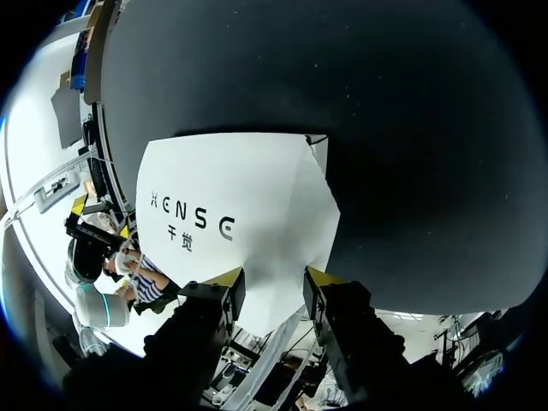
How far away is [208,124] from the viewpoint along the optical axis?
16.3 cm

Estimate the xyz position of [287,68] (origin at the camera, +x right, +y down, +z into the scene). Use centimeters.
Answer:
(0.8, -10.2, 10.6)

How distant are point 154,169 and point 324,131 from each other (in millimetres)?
181

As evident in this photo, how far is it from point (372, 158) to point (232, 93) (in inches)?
5.05

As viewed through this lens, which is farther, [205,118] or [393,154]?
[205,118]

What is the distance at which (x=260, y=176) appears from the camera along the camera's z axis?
10.5 centimetres

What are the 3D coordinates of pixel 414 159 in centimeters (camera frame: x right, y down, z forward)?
(9.5, -3.2, 9.4)

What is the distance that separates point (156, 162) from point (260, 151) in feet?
0.463

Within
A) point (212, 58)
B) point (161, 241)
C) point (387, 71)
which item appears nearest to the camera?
point (387, 71)

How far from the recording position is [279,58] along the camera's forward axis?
10.4cm

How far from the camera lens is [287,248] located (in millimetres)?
107

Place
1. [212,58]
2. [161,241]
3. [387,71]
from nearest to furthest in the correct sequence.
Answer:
[387,71] → [212,58] → [161,241]

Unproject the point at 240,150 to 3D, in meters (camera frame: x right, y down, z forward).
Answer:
(-0.023, -0.036, 0.112)

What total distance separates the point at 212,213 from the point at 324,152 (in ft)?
0.300

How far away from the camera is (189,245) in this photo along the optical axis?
0.479 ft

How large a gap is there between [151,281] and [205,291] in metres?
1.574

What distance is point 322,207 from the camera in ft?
0.377

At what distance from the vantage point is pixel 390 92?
82mm

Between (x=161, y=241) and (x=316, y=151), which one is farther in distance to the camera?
(x=161, y=241)

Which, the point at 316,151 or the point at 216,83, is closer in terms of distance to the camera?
the point at 316,151

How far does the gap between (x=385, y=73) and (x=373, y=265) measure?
6.24 inches

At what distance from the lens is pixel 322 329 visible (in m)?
0.067

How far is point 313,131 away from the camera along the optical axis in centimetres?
12.2
